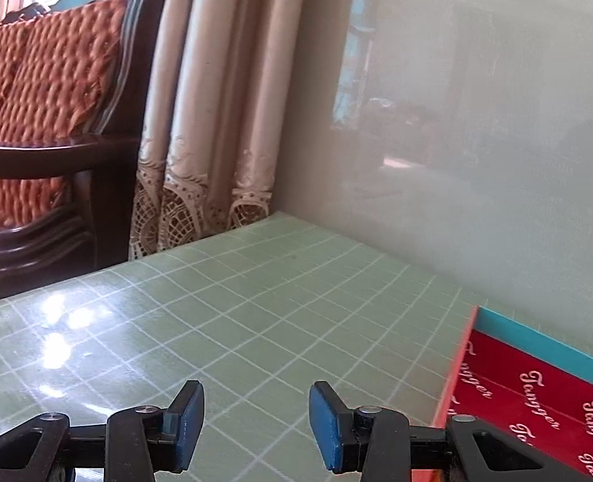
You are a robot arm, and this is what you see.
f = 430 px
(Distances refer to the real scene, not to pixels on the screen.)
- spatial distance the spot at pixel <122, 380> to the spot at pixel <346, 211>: 44.6 centimeters
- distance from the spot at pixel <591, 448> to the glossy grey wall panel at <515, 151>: 36.1 centimeters
